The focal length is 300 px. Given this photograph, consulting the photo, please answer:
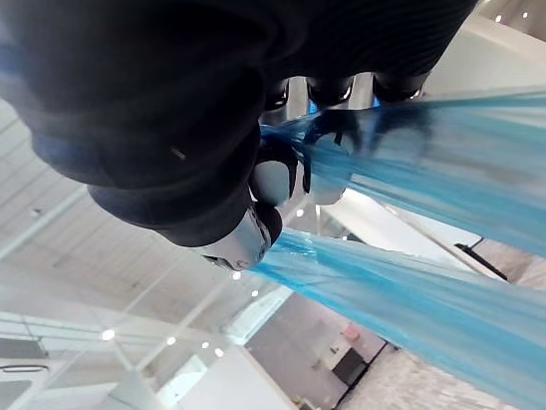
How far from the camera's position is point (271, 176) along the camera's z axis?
0.116m

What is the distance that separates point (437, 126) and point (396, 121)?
4.3 cm

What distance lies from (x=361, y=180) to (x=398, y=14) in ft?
0.339

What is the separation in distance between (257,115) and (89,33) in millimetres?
34

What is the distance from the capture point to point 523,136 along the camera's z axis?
15.6 centimetres

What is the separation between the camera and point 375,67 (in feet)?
0.303

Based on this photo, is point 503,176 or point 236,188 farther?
point 503,176

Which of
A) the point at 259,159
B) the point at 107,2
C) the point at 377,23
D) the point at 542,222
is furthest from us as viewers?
the point at 542,222

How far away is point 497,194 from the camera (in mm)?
157

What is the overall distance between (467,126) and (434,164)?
2.5cm

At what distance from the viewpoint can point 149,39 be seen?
0.147ft

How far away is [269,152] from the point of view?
0.378 ft

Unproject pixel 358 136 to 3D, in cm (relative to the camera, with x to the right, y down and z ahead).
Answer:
(4.4, -3.5, 15.7)

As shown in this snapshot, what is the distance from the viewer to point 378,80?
0.352 ft

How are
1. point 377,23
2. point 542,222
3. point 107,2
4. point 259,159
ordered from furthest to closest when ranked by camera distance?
point 542,222
point 259,159
point 377,23
point 107,2

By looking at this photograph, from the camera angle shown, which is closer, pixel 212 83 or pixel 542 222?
pixel 212 83

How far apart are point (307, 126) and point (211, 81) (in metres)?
0.111

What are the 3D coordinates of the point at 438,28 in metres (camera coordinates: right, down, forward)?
(0.040, -0.043, 0.075)

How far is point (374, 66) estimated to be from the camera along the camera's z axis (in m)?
0.092

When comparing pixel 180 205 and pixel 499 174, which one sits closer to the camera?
pixel 180 205

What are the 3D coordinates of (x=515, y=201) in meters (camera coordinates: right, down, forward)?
(0.126, -0.002, 0.155)

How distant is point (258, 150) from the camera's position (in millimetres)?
101

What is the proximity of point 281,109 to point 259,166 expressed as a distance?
0.059 m
